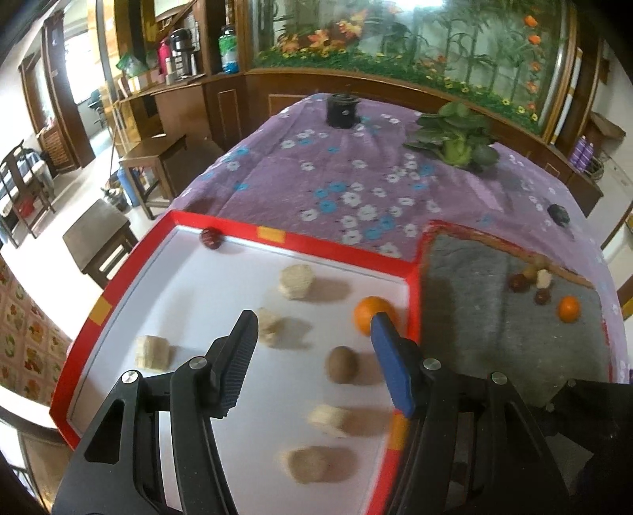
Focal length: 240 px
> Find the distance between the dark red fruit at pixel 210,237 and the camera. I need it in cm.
Approximately 22.4 cm.
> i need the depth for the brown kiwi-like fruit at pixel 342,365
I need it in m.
Approximately 0.148 m.
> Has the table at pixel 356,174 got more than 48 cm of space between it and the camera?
No.
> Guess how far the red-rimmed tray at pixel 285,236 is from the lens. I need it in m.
Approximately 0.217 m.
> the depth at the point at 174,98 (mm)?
Approximately 1036 mm.
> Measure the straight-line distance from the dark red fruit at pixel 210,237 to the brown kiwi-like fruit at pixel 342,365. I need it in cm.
Approximately 16.8 cm.
